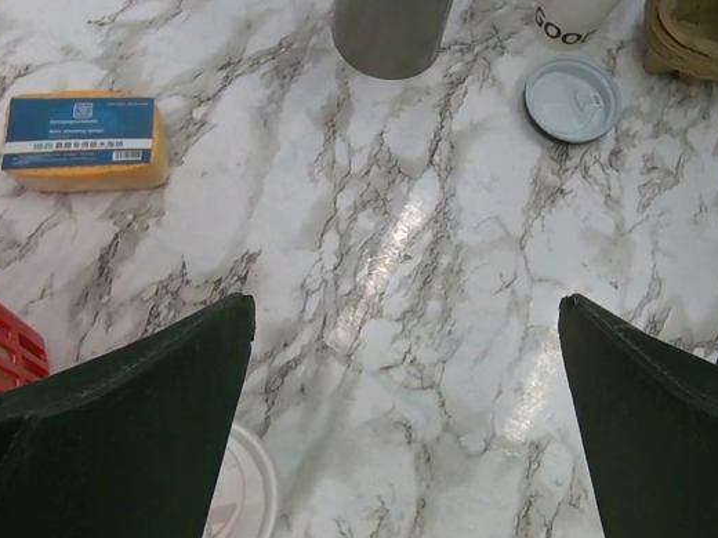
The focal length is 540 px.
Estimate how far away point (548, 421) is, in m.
0.422
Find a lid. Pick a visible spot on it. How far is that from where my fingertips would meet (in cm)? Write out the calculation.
Where the fingertips would meet: at (404, 306), depth ≈ 14.9 cm
Lid: at (572, 100), depth ≈ 52.7 cm
Forward = object depth − fingertip depth = 52.7 − 14.9 = 37.8 cm
Right of the fingertips ≈ 14.8 cm
Down from the fingertips ≈ -15.4 cm
Straight-line distance = √(forward² + right² + down²) = √(37.8² + 14.8² + (-15.4)²) = 43.4 cm
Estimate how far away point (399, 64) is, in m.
0.492
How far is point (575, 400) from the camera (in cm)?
13.5
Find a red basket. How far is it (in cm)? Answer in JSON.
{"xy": [14, 352], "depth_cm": 31.2}
